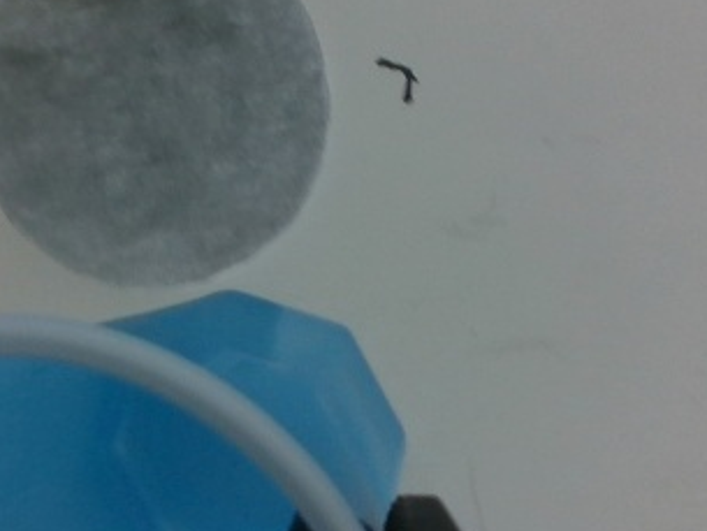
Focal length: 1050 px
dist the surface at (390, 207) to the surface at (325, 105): 2.9 cm
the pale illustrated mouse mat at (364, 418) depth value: Not in this picture
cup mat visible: Yep
